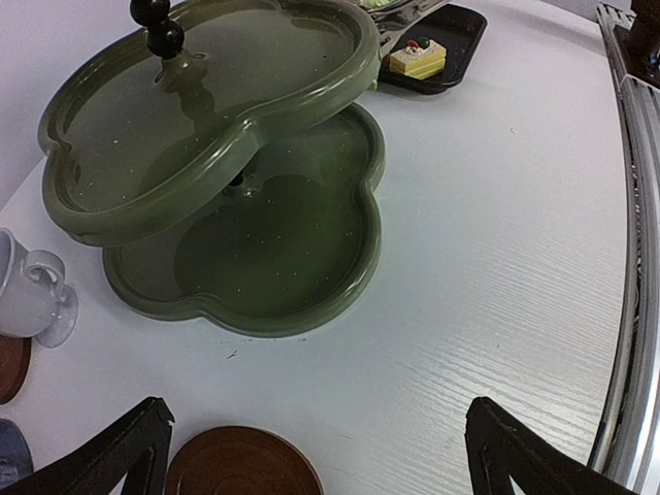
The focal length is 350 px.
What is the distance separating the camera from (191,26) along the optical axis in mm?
236

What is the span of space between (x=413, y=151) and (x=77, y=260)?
35.0cm

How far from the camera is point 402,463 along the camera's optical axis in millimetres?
190

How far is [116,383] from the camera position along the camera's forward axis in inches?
9.24

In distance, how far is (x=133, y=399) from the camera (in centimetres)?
22.8

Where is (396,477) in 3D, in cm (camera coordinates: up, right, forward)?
(-15.1, 4.9, 18.6)

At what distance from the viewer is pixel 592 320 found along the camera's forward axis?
0.215m

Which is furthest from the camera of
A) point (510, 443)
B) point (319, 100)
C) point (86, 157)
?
point (86, 157)

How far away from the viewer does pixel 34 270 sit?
0.209m

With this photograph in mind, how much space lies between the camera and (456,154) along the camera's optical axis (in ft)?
1.008

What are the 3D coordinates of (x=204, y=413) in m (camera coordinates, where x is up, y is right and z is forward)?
(-0.121, -0.081, 0.219)

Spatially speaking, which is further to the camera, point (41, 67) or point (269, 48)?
point (41, 67)

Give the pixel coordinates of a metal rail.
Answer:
[628, 309]

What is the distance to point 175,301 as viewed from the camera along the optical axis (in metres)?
0.256

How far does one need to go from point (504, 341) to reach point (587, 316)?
0.081m

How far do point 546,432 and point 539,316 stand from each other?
8.8 cm

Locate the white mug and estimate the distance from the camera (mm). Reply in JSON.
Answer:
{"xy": [31, 294], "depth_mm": 209}

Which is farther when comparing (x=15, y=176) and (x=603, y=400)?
(x=15, y=176)

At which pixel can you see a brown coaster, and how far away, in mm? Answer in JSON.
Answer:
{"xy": [242, 463], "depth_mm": 193}

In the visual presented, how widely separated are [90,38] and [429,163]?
52.2cm
